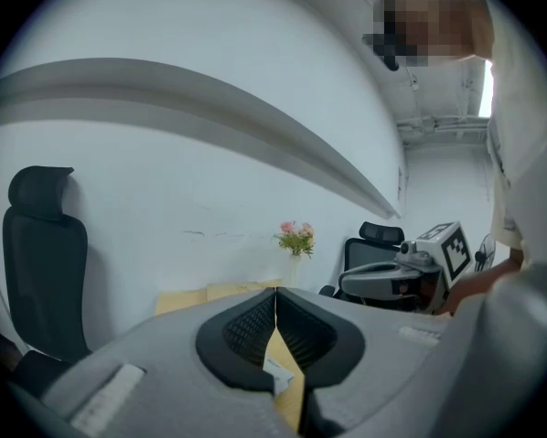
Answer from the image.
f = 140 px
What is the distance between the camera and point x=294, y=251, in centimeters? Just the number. 56.1
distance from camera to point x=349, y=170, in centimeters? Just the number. 83.6
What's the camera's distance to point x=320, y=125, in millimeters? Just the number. 557
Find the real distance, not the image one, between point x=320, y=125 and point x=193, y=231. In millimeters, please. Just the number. 721
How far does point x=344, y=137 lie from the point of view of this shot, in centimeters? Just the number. 67.9
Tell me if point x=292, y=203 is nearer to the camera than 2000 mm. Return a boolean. True
